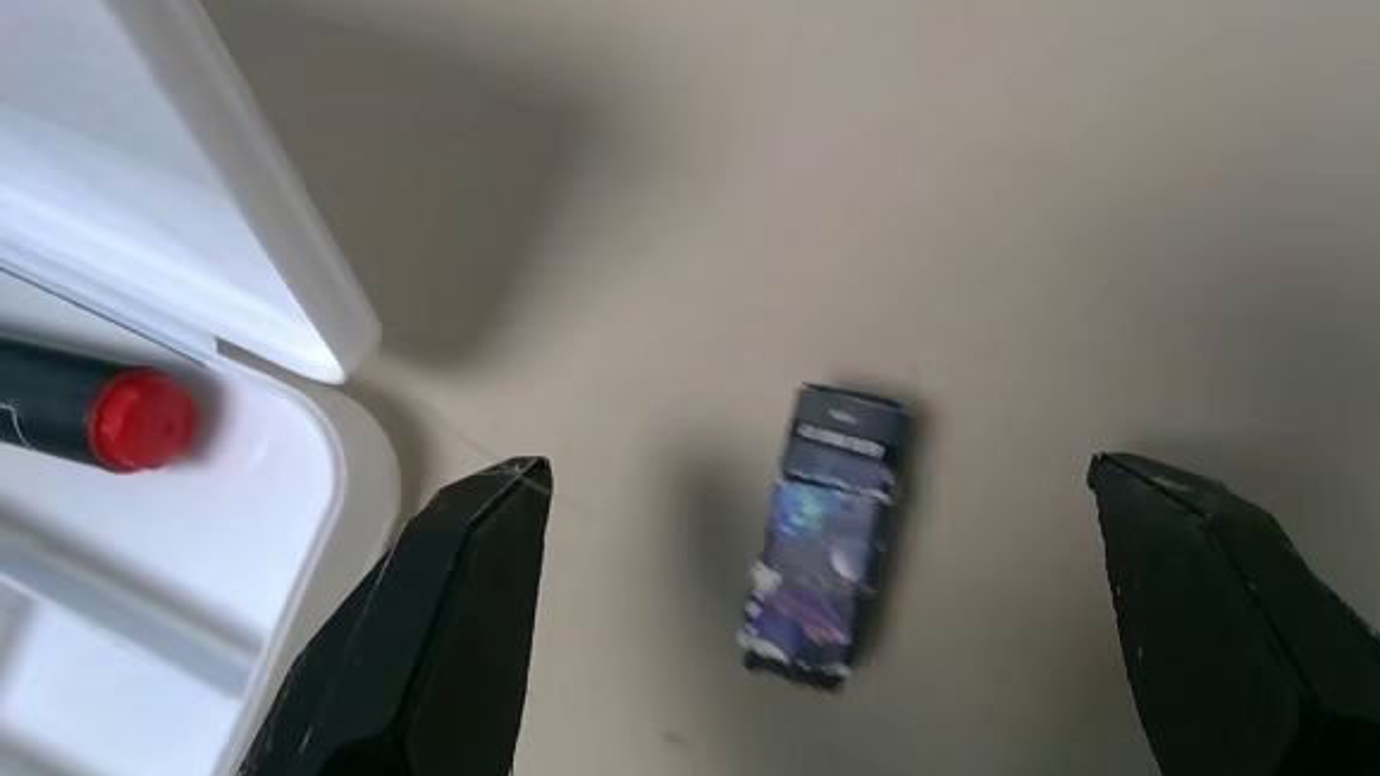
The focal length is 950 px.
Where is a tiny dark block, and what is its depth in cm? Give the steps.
Location: (829, 536)
Edges: (795, 682), (867, 392)
Span in pixels = √((867 - 795)² + (682 - 392)²) = 299 px
True span ≈ 4.3 cm
Depth = focal length · true span / span in pixels = 950 · 4.3 / 299 = 13.7 cm
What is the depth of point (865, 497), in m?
0.13
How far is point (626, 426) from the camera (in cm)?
15.6
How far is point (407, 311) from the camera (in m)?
0.17
